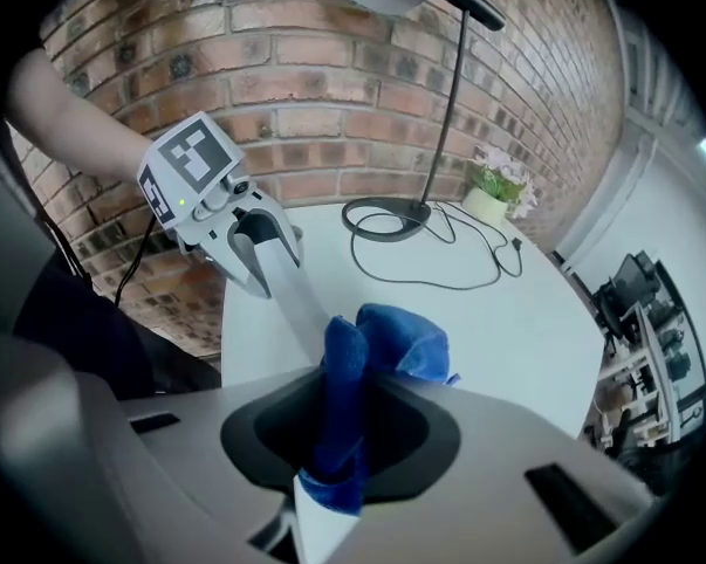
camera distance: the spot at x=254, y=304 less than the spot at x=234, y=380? no
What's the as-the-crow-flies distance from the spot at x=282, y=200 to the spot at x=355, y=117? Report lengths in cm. 21.2 cm
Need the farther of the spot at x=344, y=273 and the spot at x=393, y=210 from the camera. the spot at x=393, y=210
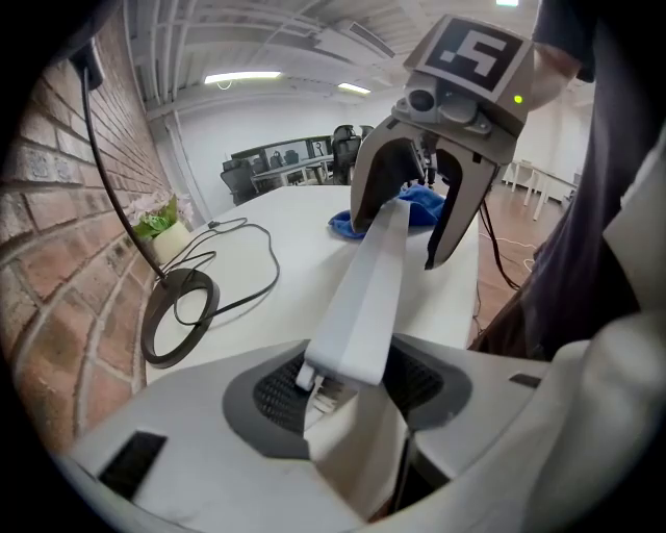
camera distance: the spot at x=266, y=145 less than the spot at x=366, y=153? no
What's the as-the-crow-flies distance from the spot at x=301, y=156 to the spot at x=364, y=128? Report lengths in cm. 268.1 cm
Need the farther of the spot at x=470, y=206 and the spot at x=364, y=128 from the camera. the spot at x=364, y=128
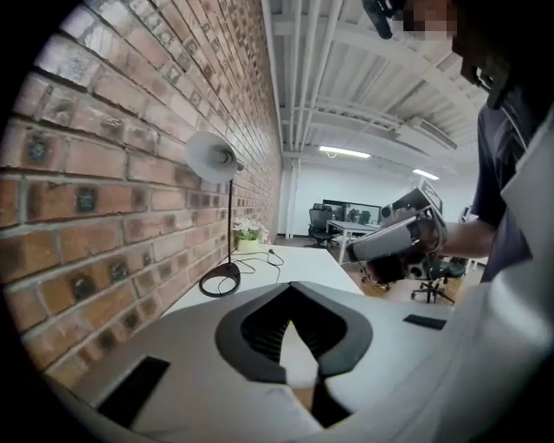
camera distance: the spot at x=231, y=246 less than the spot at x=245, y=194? yes
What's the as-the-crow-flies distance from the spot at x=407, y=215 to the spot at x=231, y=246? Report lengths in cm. 75.1 cm
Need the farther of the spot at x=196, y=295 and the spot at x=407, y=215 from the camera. the spot at x=196, y=295
